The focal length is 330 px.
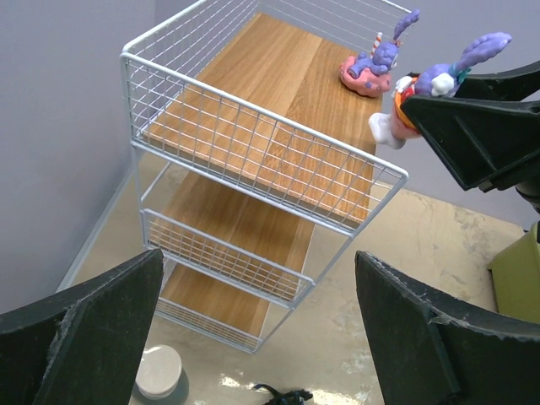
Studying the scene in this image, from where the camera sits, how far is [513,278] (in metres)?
0.75

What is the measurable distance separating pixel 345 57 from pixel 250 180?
262 millimetres

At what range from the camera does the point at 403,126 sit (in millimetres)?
253

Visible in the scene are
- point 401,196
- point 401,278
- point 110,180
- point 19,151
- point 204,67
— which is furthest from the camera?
point 401,196

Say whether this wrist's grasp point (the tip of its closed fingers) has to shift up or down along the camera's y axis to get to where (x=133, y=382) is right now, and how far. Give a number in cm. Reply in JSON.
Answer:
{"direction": "down", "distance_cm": 4.0}

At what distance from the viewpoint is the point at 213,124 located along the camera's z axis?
284 millimetres

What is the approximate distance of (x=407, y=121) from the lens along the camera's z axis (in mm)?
246

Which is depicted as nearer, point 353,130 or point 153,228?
point 353,130

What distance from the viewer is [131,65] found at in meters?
0.21

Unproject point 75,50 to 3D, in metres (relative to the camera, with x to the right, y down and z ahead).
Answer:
(-0.269, -0.209, 0.438)

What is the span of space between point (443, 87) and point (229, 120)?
171 millimetres

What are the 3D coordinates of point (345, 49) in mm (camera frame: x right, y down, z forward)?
(94, -209, 439)

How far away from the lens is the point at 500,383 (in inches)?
2.21

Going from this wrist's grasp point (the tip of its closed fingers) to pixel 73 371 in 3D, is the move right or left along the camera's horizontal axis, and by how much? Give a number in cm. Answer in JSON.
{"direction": "left", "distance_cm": 4.2}

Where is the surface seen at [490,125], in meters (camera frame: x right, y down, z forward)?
(0.145, -0.054, 0.219)

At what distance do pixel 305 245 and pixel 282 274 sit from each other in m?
0.06

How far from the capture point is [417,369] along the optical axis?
0.280 feet

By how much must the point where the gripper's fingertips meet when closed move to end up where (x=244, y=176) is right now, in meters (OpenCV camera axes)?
(-0.016, -0.047, 0.112)

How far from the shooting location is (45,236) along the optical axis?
1.594 feet

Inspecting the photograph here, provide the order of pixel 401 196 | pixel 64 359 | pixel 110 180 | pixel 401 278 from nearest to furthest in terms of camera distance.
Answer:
pixel 64 359
pixel 401 278
pixel 110 180
pixel 401 196

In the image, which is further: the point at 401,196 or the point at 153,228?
the point at 401,196

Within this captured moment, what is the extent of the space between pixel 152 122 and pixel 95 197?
0.43m

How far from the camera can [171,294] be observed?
58.8 centimetres

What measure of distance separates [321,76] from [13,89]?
0.34m

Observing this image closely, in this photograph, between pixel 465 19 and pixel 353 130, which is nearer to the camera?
pixel 353 130

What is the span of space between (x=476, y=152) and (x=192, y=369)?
1.695 feet

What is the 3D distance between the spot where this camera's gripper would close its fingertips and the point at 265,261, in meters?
0.20
